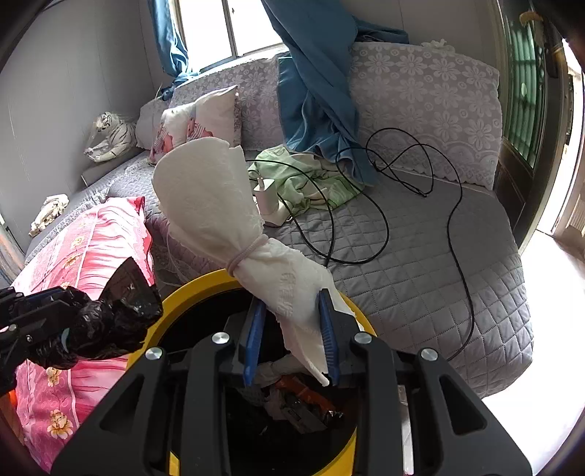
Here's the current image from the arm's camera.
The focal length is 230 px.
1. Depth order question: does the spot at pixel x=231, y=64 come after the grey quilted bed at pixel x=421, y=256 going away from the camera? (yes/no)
Yes
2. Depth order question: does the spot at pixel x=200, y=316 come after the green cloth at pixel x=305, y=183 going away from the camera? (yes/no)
No
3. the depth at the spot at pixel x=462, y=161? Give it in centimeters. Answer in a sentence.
From where the picture was taken, the spot at pixel x=462, y=161 is about 53.5 cm away.
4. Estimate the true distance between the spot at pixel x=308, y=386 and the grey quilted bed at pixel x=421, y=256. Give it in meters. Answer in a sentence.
distance from the spot at pixel x=308, y=386 to the grey quilted bed at pixel x=421, y=256 is roughly 0.310 m
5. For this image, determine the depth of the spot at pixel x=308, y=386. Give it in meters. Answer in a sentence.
The depth of the spot at pixel x=308, y=386 is 0.332 m.
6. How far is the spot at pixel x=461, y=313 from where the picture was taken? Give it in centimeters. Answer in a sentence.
The depth of the spot at pixel x=461, y=313 is 26.3 cm.
